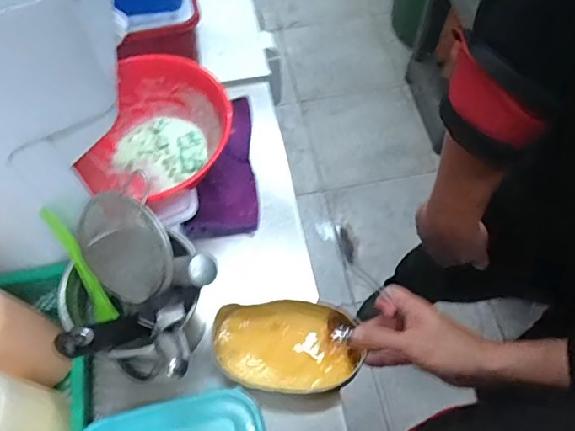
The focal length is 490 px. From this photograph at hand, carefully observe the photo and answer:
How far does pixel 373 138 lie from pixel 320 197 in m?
0.288

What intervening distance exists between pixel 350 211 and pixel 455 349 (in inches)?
44.24

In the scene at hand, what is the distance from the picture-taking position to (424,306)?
1.671 ft

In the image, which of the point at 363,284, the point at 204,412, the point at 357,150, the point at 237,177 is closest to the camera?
the point at 204,412

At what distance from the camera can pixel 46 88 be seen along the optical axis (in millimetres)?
363

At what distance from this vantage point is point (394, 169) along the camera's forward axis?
1.639 meters

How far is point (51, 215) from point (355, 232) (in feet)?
3.888

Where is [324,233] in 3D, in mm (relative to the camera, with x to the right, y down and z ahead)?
(117, 58, 1555)

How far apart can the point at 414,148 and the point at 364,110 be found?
222 mm

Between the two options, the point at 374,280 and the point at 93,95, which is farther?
the point at 374,280

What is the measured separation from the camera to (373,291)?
144.6 cm

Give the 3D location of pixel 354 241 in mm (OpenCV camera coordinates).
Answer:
(212, 81, 1536)

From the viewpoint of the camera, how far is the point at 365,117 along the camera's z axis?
1.713 m

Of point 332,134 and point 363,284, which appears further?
point 332,134

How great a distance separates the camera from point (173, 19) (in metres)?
0.683

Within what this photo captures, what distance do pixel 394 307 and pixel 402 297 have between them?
0.048 feet

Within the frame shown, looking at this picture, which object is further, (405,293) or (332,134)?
(332,134)

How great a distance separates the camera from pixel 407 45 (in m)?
1.839

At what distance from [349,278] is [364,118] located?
1.934 feet

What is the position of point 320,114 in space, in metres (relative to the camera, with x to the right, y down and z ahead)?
(0.117, -0.355, 1.713)

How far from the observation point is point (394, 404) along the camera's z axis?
1.284 metres

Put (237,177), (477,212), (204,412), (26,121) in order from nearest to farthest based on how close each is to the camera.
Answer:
(26,121) < (204,412) < (477,212) < (237,177)

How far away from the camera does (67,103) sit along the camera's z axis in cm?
37.7
